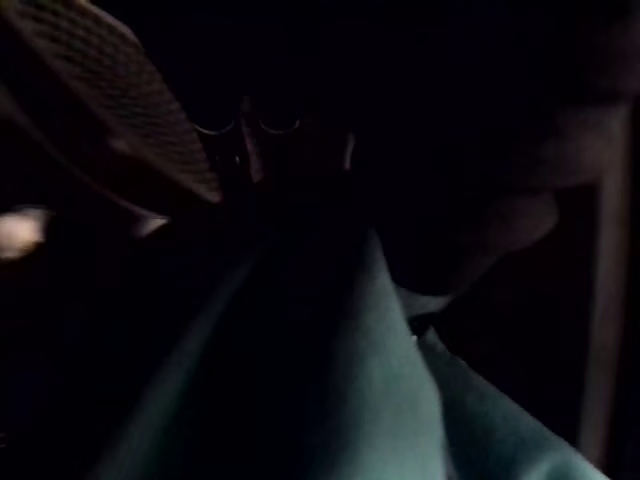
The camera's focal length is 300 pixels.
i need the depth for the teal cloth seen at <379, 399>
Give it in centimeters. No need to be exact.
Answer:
5cm
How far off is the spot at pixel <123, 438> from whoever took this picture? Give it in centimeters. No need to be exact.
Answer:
4cm
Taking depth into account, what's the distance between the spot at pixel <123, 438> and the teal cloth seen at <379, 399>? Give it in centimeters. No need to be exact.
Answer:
4cm
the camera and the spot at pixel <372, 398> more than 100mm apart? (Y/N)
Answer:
N
